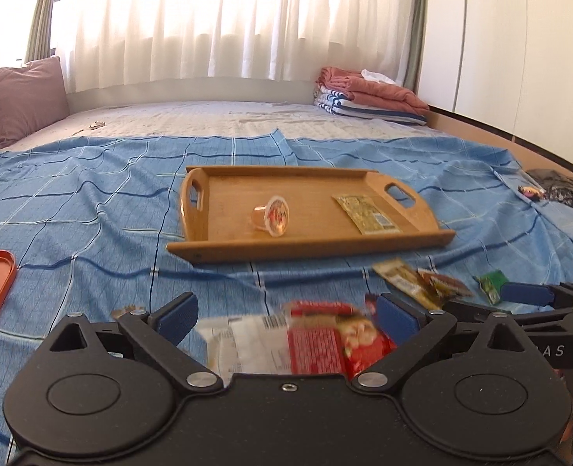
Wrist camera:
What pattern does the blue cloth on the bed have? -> It has thin, pale lines that cross to form a checked pattern.
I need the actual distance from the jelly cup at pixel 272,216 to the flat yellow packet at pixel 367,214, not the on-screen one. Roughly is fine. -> about 152mm
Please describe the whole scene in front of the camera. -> A bed covered with a blue cloth has a wooden tray on it, holding a small clear cup and a yellowish packet. More packets lie around the tray, including some red and white ones near the black gripper. Behind are a cushion, a pile of folded bedding and pale curtains.
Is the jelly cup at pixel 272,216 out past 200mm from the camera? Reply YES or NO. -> YES
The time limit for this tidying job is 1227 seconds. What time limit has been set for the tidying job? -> 1227 seconds
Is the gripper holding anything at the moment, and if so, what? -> Nothing that can be clearly seen
